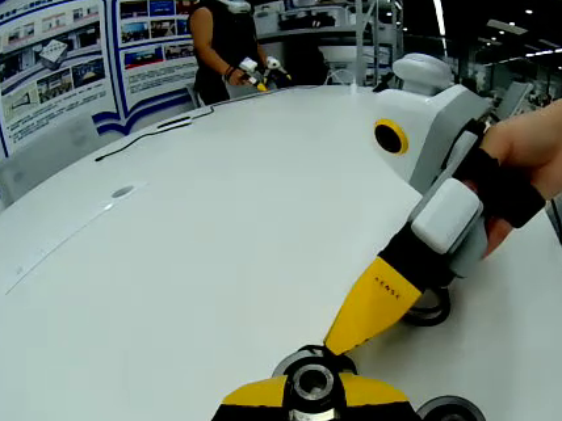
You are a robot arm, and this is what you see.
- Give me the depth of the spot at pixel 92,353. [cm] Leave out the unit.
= 15
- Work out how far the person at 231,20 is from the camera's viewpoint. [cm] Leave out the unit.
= 121
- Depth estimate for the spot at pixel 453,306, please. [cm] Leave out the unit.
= 16
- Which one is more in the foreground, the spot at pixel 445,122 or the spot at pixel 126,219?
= spot at pixel 445,122
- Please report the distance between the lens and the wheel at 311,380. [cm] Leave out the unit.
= 12
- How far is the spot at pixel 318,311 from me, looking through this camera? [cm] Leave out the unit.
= 17
